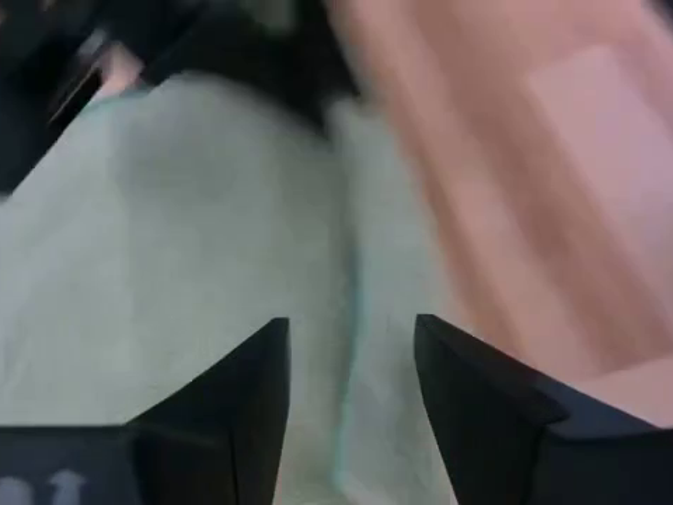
distance camera the point at (118, 201)
I need it in millimeters. Leave out the unit.
199

distance camera the point at (401, 387)
I need it in millimeters. Leave out the unit.
153

distance camera the point at (640, 198)
I need it in millimeters. Leave out the unit.
158

distance camera the point at (175, 192)
I need it in millimeters. Leave out the unit.
195

distance camera the point at (131, 35)
I need it in millimeters. Leave out the unit.
113

distance camera the point at (410, 435)
I need it in millimeters. Leave out the unit.
148

